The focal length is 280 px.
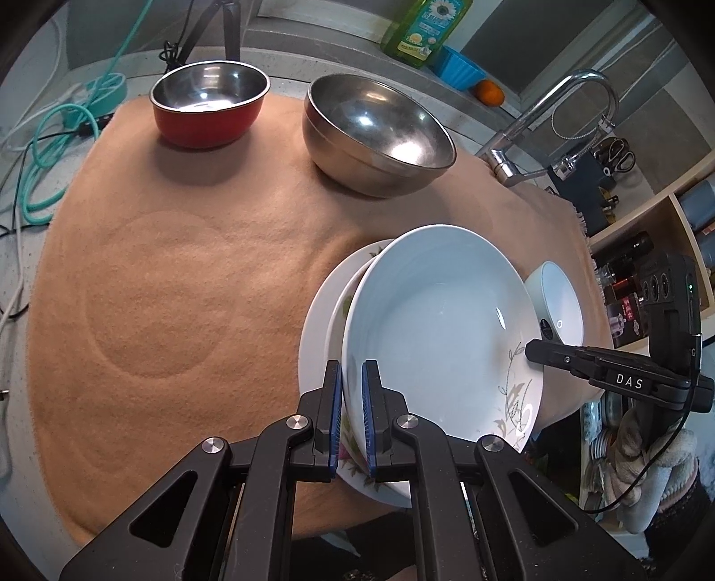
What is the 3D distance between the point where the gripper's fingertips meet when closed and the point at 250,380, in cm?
7.0

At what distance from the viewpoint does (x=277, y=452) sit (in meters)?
0.063

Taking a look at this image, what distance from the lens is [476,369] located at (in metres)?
0.185

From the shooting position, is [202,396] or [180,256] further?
[180,256]

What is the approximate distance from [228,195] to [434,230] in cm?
15.6

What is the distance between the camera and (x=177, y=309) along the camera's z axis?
15.1 cm

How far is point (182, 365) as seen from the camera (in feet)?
0.465

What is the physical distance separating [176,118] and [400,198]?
0.724 ft

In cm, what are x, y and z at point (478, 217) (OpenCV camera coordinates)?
(16.2, -10.2, 31.6)

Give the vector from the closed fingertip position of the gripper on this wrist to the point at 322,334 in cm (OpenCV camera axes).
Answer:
(-1.7, -1.4, 2.4)

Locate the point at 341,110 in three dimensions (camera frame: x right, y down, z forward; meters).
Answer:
(-0.011, -0.180, 0.220)

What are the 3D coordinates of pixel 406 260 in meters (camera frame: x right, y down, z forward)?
(0.032, -0.021, 0.158)

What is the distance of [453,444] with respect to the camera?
0.232 ft

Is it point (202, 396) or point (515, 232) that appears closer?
point (202, 396)

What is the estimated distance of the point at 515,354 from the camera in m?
0.195

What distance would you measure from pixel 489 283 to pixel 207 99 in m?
0.312

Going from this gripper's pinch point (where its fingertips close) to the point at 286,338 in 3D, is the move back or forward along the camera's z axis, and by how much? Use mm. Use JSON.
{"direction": "forward", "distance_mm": 43}

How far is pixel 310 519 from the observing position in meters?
0.136

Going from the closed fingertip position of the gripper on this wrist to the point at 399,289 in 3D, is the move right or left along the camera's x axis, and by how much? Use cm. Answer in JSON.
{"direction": "right", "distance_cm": 2.9}

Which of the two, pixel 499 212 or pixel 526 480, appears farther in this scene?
pixel 499 212

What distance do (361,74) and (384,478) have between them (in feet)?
1.694

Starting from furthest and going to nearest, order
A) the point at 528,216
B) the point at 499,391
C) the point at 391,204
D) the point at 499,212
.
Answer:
the point at 528,216 > the point at 499,212 > the point at 391,204 > the point at 499,391

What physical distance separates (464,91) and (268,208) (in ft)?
1.720

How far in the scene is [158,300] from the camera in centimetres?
14.7

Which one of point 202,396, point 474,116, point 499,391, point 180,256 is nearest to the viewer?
point 202,396

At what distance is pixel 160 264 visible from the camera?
154mm

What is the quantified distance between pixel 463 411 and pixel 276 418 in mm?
127
